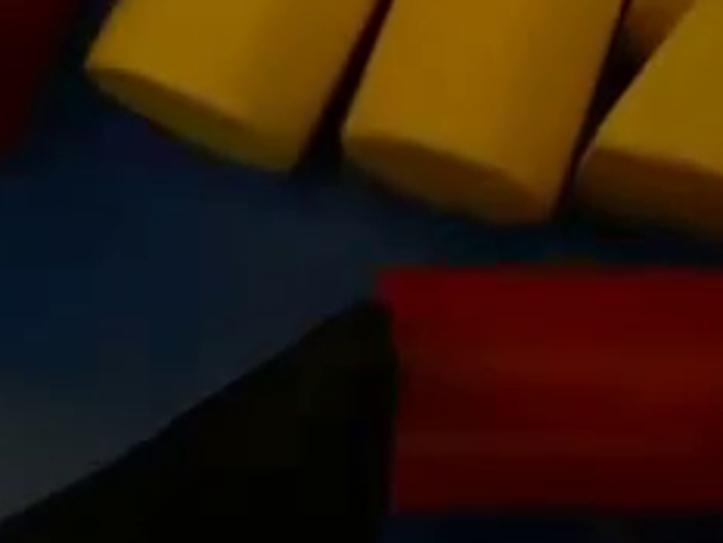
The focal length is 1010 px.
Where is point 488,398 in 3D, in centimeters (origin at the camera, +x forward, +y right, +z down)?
(11.1, 1.4, 1.4)

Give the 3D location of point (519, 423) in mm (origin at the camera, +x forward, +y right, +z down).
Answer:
(111, 18, 17)

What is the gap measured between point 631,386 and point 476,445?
18mm

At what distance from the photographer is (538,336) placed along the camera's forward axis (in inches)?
4.37

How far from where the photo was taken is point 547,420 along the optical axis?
0.362 ft

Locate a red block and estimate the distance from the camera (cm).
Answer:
(609, 395), 10.9 cm

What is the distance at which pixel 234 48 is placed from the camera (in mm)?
132

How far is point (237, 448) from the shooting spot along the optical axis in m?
0.08

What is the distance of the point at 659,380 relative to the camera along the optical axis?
0.355 ft

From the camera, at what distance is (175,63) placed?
131 mm

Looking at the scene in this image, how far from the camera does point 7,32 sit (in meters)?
0.15

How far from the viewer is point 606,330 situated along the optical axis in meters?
0.11
